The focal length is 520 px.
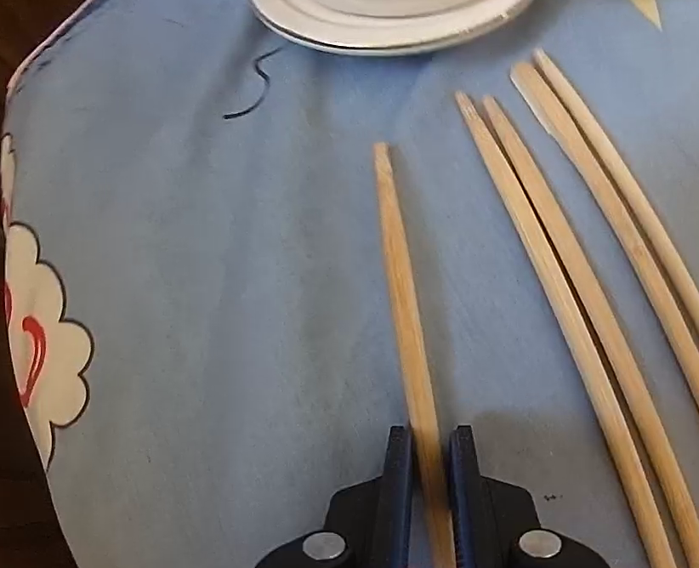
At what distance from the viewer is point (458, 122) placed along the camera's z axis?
14.5 centimetres

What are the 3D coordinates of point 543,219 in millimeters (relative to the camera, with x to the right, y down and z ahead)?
(51, -18, 132)

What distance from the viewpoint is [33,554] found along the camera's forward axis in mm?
283

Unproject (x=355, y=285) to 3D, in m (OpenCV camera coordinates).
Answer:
(0.001, 0.000, 0.135)

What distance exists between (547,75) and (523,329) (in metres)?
0.082

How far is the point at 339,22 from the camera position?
0.465 ft

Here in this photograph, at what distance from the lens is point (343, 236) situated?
13.9 centimetres

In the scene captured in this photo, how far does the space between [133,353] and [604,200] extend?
140mm

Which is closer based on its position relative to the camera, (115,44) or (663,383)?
(663,383)

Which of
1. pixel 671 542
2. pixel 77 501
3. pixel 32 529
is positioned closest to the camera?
pixel 671 542

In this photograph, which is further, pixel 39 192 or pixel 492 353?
pixel 39 192

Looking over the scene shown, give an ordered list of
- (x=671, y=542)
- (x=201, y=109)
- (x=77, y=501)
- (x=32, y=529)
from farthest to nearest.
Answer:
(x=32, y=529) → (x=201, y=109) → (x=77, y=501) → (x=671, y=542)

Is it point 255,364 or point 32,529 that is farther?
point 32,529

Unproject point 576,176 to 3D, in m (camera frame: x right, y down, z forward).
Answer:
(0.063, -0.031, 0.136)

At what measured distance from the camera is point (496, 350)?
125mm

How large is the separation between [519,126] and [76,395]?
15.6 cm

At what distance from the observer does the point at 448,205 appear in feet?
0.453

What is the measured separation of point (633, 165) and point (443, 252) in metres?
0.064

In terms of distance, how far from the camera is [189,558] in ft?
0.399

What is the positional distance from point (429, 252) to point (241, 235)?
5.2 cm

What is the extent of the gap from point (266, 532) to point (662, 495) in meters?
0.102

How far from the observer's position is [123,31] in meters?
0.174

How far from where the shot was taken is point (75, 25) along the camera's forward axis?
0.598 feet
